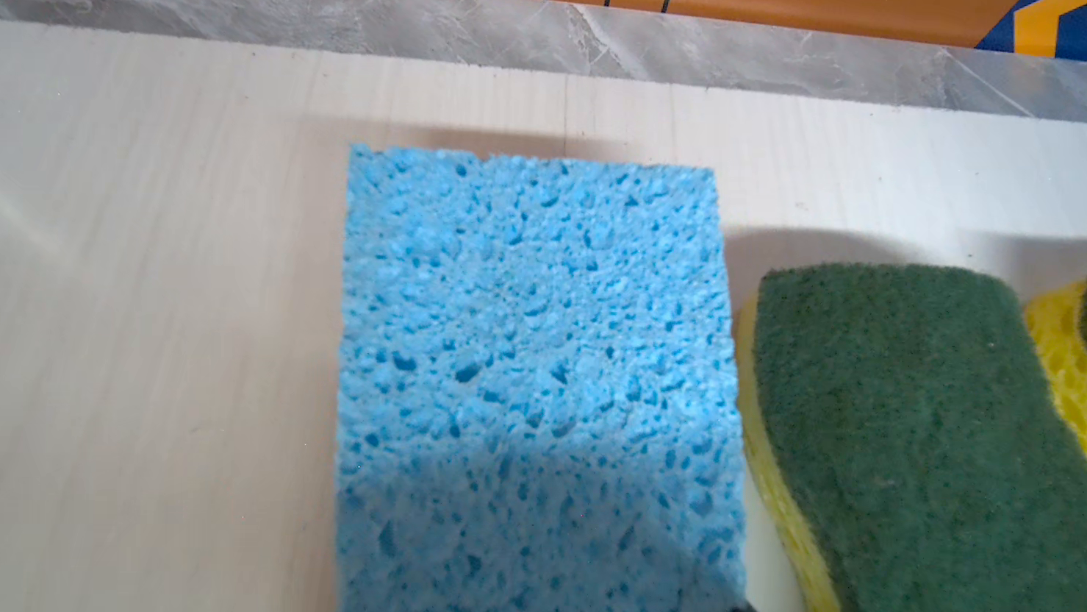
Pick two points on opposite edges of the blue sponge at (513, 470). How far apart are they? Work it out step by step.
Real size ≈ 7.3 cm
Edge pixels: (338, 469), (741, 472)
Apparent size = √((741 - 338)² + (472 - 469)²) = 403 px
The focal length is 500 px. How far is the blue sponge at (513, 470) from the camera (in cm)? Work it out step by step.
Distance = focal length · real size / apparent size = 500 · 7.3 / 403 = 9.1 cm
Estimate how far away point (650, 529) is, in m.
0.09
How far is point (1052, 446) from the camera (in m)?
0.11
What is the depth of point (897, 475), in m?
0.10
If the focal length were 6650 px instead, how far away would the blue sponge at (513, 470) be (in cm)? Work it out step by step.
Distance = focal length · real size / apparent size = 6650 · 7.3 / 403 = 120.5 cm
